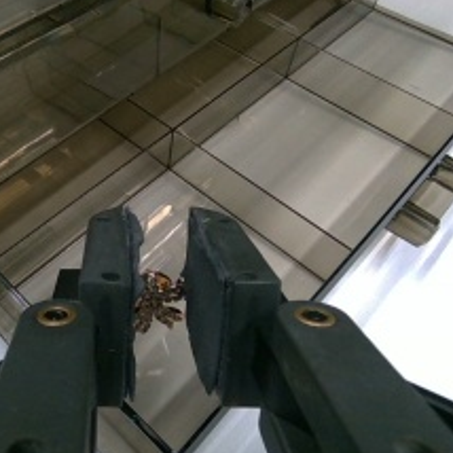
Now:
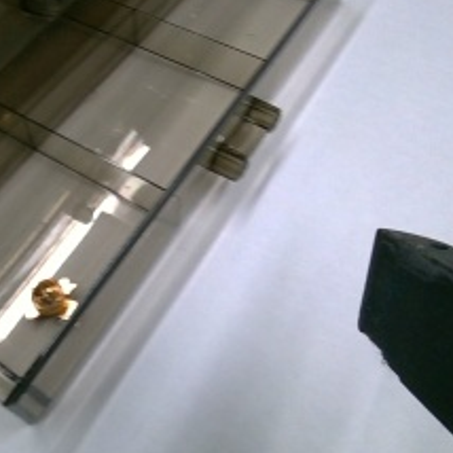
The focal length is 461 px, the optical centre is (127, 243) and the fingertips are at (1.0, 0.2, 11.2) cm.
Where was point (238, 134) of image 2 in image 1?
[424, 193]
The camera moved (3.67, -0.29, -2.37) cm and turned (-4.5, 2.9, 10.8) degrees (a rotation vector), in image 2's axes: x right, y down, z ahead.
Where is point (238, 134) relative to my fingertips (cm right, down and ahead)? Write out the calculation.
Same point in image 1: (424, 193)
Lens distortion: small
With the camera's turn undone = (424, 193) rotated by (4.5, -2.9, -10.8) degrees = (379, 106)
Shift in x = 379 - 238 = 141 px
Pixels from centre = 379 - 127 = 252 px
Depth = (focal length · move right - pixels from centre · move ahead) / shift = (461 · 3.67 - 252 · (-2.37)) / 141 = (1691.87 - (-597.24)) / 141 = 2289.11 / 141 = 16.2 cm
Right of the camera = (x - centre x) · depth / focal length = (238 - 127) · 16.2 / 461 = 3.9 cm
Down from the camera = (y - centre y) · depth / focal length = (134 - 243) · 16.2 / 461 = -3.8 cm
From the fingertips = (right, down, depth) - fingertips = (3.9, -3.8, 16.2) - (1.0, 0.2, 11.2) = (2.9, -4.0, 5.0) cm
Between the fingers? no
